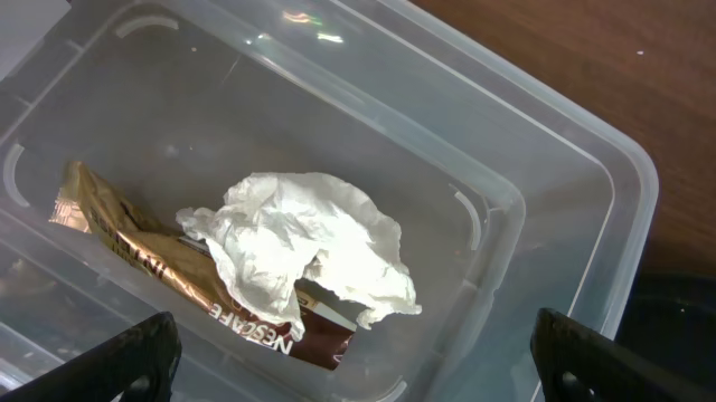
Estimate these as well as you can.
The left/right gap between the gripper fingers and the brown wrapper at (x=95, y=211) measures 13.5 cm left.
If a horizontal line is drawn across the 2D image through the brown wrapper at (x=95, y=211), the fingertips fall below it.
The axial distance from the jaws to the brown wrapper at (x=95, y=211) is 9.3 cm.
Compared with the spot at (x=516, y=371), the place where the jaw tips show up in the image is higher.
